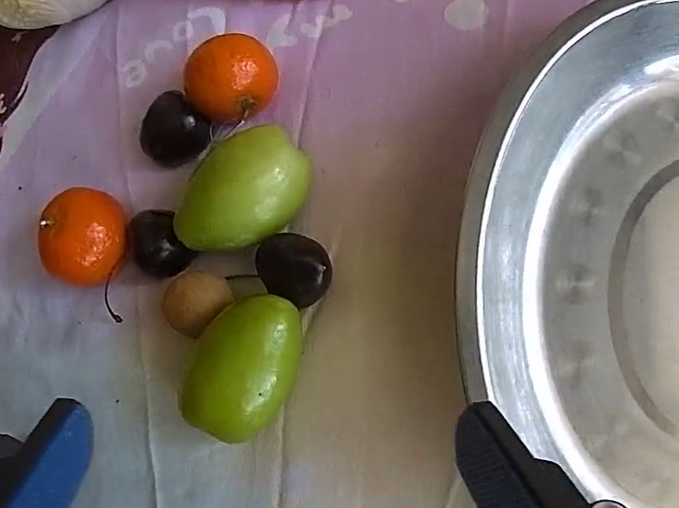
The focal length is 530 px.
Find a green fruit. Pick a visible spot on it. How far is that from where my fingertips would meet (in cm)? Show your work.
Where the fingertips would meet: pixel (273, 404), depth ≈ 12.9 cm
Green fruit: pixel (242, 372), depth ≈ 16.8 cm
Forward = object depth − fingertip depth = 16.8 − 12.9 = 3.9 cm
Right of the fingertips ≈ -1.0 cm
Down from the fingertips ≈ 0.0 cm
Total distance = √(forward² + right² + down²) = √(3.9² + (-1.0)² + 0.0²) = 4.0 cm
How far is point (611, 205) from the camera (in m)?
0.166
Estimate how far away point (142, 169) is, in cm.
22.2
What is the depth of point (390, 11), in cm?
20.4
